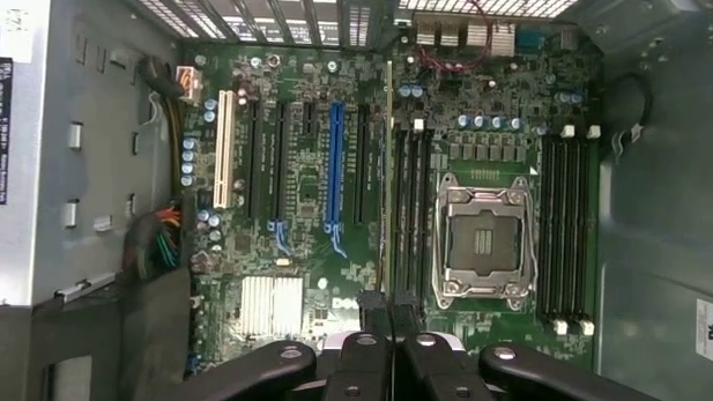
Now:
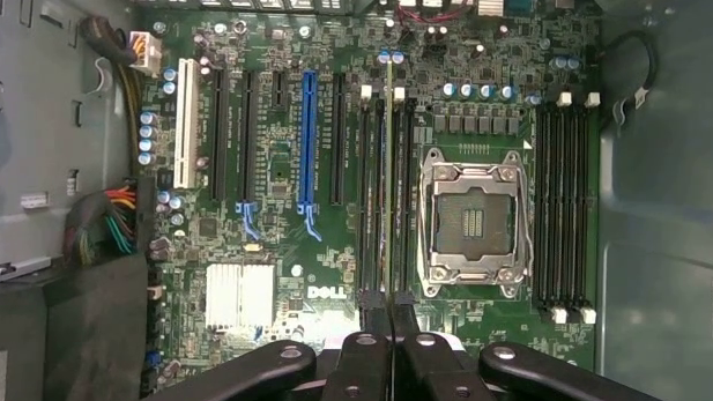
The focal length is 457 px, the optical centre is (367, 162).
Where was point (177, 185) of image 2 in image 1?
[216, 205]
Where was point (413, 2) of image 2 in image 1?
[431, 41]
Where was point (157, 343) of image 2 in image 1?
[195, 348]
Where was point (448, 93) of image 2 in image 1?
[463, 123]
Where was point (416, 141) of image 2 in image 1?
[432, 167]
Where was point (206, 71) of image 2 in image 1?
[243, 101]
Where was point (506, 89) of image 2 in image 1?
[515, 121]
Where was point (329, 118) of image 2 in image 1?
[354, 145]
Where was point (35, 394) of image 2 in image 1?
[111, 393]
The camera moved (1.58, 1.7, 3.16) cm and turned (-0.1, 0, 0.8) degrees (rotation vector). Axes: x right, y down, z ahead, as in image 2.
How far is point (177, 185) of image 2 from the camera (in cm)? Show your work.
Same point in image 1: (216, 205)
Lens distortion: small
Corrected for the turn = (216, 205) rotated by (0.1, 0, -0.8) degrees = (217, 206)
Parallax in x = 217 − 177 = 40 px
Pixels from centre = 217 − 367 = -150 px
Depth = (focal length × move right − pixels from centre × move ahead) ÷ parallax = (457 × 1.58 − (-150) × 3.16) ÷ 40 = (722.06 − (-474)) ÷ 40 = 1196.06 ÷ 40 = 29.9 cm
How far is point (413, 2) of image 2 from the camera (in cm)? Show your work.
Same point in image 1: (431, 41)
Lens distortion: small
Corrected for the turn = (431, 41) rotated by (0.1, 0, -0.8) degrees = (429, 39)
Parallax in y = 39 − 2 = 37 px
Pixels from centre = 39 − 162 = -123 px
Depth = (focal length × move down − pixels from centre × move ahead) ÷ parallax = (457 × 1.7 − (-123) × 3.16) ÷ 37 = (776.9 − (-388.68)) ÷ 37 = 1165.58 ÷ 37 = 31.5 cm
